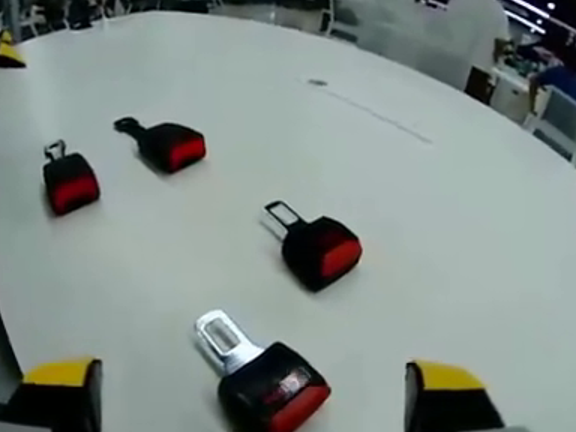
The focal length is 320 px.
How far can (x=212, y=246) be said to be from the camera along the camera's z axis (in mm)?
243

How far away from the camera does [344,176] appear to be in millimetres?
350

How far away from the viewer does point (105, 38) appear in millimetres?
864

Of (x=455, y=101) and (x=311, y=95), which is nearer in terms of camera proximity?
(x=311, y=95)

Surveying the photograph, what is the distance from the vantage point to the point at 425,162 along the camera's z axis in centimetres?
41.8

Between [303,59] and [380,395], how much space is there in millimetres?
784

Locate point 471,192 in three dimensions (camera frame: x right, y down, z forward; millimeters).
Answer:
(258, -33, 388)

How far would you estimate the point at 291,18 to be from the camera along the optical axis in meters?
4.427

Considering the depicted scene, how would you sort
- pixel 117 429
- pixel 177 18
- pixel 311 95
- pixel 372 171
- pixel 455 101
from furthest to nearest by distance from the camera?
1. pixel 177 18
2. pixel 455 101
3. pixel 311 95
4. pixel 372 171
5. pixel 117 429

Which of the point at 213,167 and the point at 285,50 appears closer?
the point at 213,167

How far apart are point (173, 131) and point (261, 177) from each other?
0.353 ft

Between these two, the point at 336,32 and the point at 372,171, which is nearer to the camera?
the point at 372,171

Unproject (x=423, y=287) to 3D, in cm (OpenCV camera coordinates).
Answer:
(11.7, 5.9, 24.9)

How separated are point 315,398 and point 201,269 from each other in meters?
0.125

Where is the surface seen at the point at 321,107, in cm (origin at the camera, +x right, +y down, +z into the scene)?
(5.9, -17.8, 50.1)

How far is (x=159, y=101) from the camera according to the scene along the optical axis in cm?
44.5

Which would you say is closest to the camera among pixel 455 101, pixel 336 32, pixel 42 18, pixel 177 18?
pixel 455 101

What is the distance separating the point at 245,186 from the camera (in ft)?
1.008

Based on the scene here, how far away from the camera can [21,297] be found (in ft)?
0.550

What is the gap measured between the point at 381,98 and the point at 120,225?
559 millimetres

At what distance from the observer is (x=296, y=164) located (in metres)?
0.353

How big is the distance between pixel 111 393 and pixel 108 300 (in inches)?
2.71

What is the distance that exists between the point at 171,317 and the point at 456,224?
0.305m
